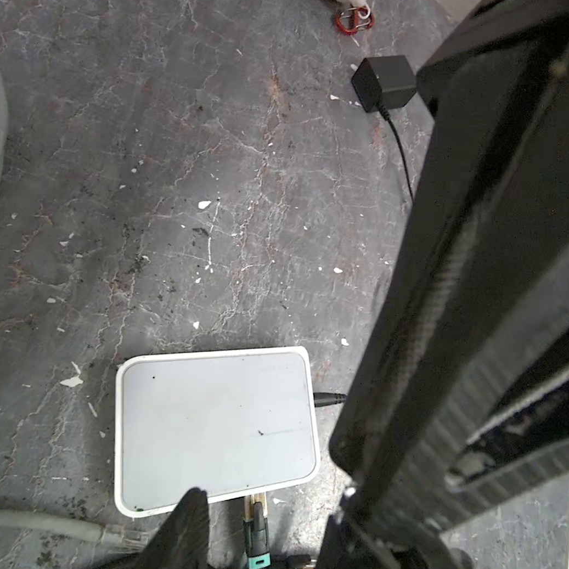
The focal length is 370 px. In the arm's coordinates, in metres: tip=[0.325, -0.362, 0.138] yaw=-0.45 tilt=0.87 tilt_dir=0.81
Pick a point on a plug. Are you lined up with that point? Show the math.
Plug: pixel (257, 548)
Going straight down, the gripper lands at: (289, 513)
Error right in the image ≈ 0.023 m, ignoring height (the point only appears left of the landing spot because of the viewpoint)
Error up in the image ≈ -0.032 m
Image right, in the arm's axes = (cos(yaw), sin(yaw)) = (cos(-0.45), sin(-0.45)) = (0.900, -0.435)
Image up, in the arm's axes = (-sin(yaw), cos(yaw)) = (0.435, 0.900)
Move = error right × image right + error up × image up = 0.023 × (0.900, -0.435) + (-0.032) × (0.435, 0.900) = (0.007, -0.039) m
New position = tip + move = (0.325, -0.362) + (0.007, -0.039) = (0.332, -0.401) m
Length of the move = √(0.007² + (-0.039)²) = 0.040 m
Lined up (within 0.02 m)? 0.040 ≥ 0.02, so no
